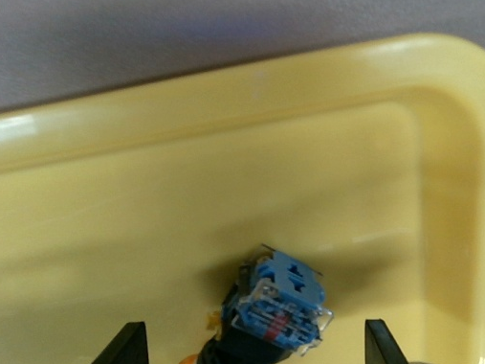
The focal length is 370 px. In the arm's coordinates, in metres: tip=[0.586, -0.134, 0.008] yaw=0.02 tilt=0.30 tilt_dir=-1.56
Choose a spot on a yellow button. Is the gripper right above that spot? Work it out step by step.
Yellow button: at (259, 334)
Where the gripper would land: (256, 327)
Error right in the image ≈ 0.002 m
Error up in the image ≈ 0.013 m
Image right, in the arm's axes = (cos(yaw), sin(yaw)) = (cos(0.02), sin(0.02)) = (1.000, 0.020)
Image up, in the arm's axes = (-sin(yaw), cos(yaw)) = (-0.020, 1.000)
Move = error right × image right + error up × image up = 0.002 × (1.000, 0.020) + 0.013 × (-0.020, 1.000) = (0.002, 0.013) m
Goal = tip + move = (0.586, -0.134) + (0.002, 0.013) = (0.588, -0.121) m
Distance to move = √(0.002² + 0.013²) = 0.013 m
Lined up (within 0.02 m)? 0.013 < 0.02, so yes
